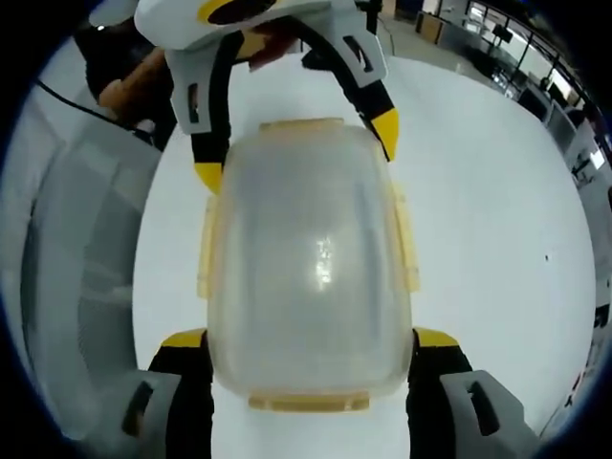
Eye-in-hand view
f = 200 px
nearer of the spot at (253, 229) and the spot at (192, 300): The spot at (253, 229).
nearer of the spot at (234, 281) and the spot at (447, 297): The spot at (234, 281).
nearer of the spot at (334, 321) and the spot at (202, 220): The spot at (334, 321).
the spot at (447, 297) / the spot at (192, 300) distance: 24.0 cm.
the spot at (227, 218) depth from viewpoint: 12.0 cm.
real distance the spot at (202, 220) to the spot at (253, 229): 10.8 cm.
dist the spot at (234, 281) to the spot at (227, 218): 4.0 cm.
